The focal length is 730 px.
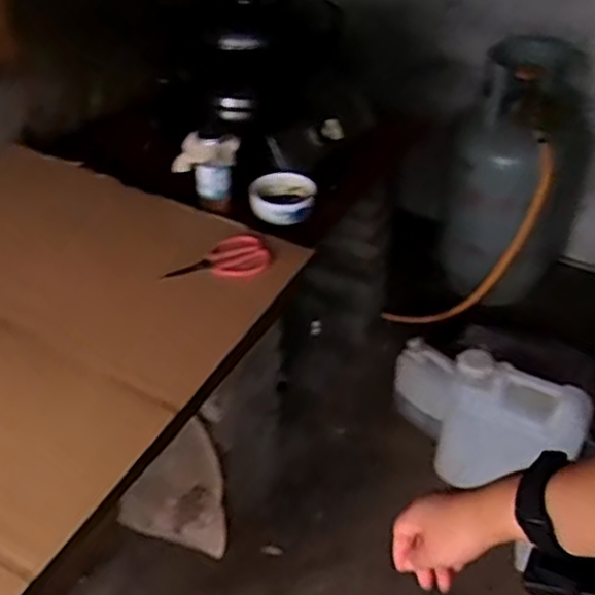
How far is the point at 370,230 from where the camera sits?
5.509 ft

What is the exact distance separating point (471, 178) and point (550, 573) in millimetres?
1253

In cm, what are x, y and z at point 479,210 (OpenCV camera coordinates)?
(41.9, -20.2, 171.6)

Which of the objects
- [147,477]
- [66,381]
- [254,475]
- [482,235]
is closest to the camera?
[66,381]

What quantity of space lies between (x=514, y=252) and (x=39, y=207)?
1180 mm

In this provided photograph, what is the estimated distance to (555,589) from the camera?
509 mm

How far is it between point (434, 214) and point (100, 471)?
4.194ft

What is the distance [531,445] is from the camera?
1.37m

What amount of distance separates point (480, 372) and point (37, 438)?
2.888 ft

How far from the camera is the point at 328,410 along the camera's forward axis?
1.73 m

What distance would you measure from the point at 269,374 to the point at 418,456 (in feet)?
1.44

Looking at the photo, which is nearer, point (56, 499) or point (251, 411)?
point (56, 499)

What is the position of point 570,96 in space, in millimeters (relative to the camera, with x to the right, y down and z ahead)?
(630, -465, 1717)

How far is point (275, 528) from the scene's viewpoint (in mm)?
1519

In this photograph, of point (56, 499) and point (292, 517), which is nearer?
point (56, 499)

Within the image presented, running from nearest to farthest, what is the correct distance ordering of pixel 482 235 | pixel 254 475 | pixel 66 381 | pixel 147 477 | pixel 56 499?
1. pixel 56 499
2. pixel 66 381
3. pixel 147 477
4. pixel 254 475
5. pixel 482 235

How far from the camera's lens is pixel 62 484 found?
798 millimetres

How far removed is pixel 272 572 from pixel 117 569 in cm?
30.7

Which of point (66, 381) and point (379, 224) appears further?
point (379, 224)

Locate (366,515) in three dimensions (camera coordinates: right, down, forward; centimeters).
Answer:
(14.4, 45.3, 155.5)

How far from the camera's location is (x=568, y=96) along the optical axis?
1701 mm

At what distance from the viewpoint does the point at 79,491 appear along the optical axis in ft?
2.60

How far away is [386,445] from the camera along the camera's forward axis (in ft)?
5.46
